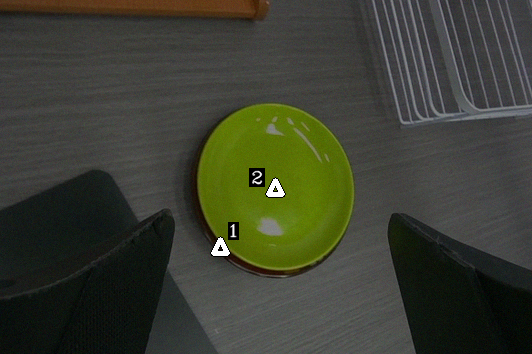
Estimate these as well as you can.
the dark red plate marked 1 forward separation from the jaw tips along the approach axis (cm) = 6.0
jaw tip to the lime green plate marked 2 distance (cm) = 18.3
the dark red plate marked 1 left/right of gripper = left
